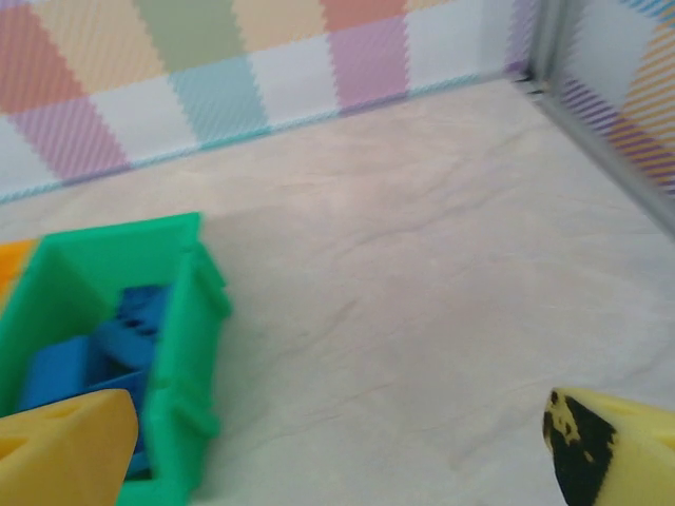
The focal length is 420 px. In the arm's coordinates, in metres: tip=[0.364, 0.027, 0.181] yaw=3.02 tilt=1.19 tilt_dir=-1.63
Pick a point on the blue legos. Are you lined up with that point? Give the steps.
Blue legos: at (96, 349)
Spot straight below the gripper: below the picture
Offset right in the picture ≈ -0.173 m
Offset up in the picture ≈ 0.094 m
Picture right, in the arm's axes = (cos(yaw), sin(yaw)) = (cos(3.02), sin(3.02)) = (-0.993, 0.121)
Picture up, in the arm's axes = (-sin(yaw), cos(yaw)) = (-0.121, -0.993)
Move = offset right · picture right + offset up · picture up = -0.173 · (-0.993, 0.121) + 0.094 · (-0.121, -0.993) = (0.160, -0.114) m
New position = tip + move = (0.364, 0.027) + (0.160, -0.114) = (0.524, -0.087) m
Distance to move = √(0.160² + (-0.114)²) = 0.196 m
Lined up (within 0.02 m)? 0.196 ≥ 0.02, so no
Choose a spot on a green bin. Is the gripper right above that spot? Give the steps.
Green bin: at (180, 317)
Spot straight below the gripper: below the picture
Offset right in the picture ≈ -0.101 m
Offset up in the picture ≈ 0.091 m
Picture right, in the arm's axes = (cos(yaw), sin(yaw)) = (cos(3.02), sin(3.02)) = (-0.993, 0.121)
Picture up, in the arm's axes = (-sin(yaw), cos(yaw)) = (-0.121, -0.993)
Move = offset right · picture right + offset up · picture up = -0.101 · (-0.993, 0.121) + 0.091 · (-0.121, -0.993) = (0.089, -0.103) m
New position = tip + move = (0.364, 0.027) + (0.089, -0.103) = (0.453, -0.076) m
Distance to move = √(0.089² + (-0.103)²) = 0.136 m
Lined up (within 0.02 m)? 0.136 ≥ 0.02, so no
